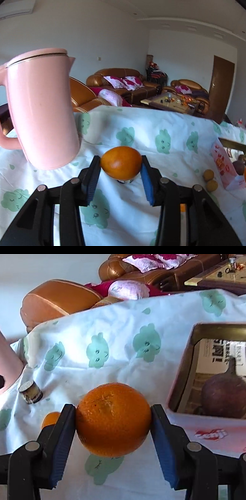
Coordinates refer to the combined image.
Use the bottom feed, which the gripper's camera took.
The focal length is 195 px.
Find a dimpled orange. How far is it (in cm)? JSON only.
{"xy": [114, 419], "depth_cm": 10.0}
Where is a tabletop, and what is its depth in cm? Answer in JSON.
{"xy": [109, 337], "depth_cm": 33.3}
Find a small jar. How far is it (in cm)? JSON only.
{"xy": [31, 393], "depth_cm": 29.4}
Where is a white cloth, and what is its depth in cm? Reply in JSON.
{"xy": [125, 331], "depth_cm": 31.6}
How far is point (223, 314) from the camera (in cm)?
23.9
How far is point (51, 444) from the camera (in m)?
0.08
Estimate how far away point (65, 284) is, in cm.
126.6
